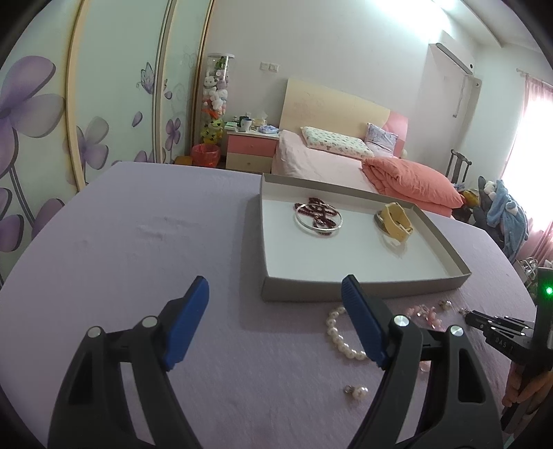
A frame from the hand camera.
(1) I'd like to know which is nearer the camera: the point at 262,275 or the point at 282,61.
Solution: The point at 262,275.
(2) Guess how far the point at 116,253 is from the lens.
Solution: Around 19 cm.
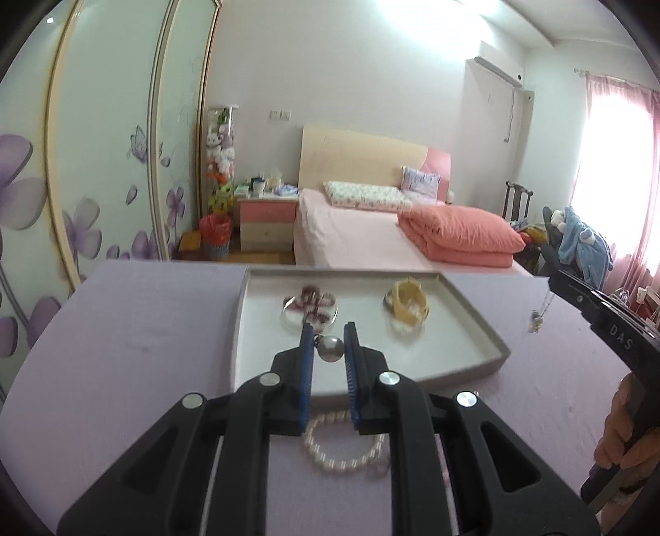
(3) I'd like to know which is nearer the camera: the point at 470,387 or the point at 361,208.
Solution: The point at 470,387.
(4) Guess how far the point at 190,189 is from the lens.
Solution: Around 175 cm.
